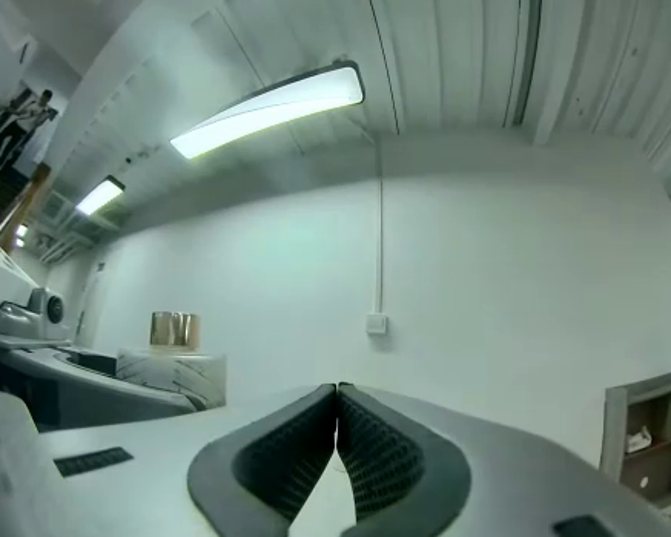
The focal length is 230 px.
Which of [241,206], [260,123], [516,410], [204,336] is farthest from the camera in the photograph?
[241,206]

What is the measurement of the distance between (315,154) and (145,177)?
1929mm

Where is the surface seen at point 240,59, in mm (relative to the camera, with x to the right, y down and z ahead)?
(-561, -1212, 1011)

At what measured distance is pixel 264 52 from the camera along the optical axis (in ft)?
3.242

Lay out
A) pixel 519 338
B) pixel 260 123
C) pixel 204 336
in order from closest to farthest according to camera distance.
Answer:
pixel 519 338 → pixel 260 123 → pixel 204 336

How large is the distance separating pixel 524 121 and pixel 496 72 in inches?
17.10

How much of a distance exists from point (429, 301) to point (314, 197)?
0.956m

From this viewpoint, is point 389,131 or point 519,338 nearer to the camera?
point 519,338

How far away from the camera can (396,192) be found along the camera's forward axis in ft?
4.158

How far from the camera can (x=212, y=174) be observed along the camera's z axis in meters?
1.986

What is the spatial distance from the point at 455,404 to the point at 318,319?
70.6 cm

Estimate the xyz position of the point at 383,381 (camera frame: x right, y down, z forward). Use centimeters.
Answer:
(19.7, 47.5, 91.3)

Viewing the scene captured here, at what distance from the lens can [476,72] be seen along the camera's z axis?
984mm

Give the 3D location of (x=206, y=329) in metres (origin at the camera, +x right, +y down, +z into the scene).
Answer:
(-0.810, 0.385, 1.341)

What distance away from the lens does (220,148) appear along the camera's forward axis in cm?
168.4

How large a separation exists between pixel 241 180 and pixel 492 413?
2236mm

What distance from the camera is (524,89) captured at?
3.227 feet

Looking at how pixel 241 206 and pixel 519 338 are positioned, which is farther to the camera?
pixel 241 206

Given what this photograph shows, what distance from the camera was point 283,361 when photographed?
43.17 inches

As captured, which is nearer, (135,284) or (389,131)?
(389,131)

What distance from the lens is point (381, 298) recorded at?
3.474 feet

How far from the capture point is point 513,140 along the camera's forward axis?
1.150m

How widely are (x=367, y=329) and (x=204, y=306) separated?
3.598 feet
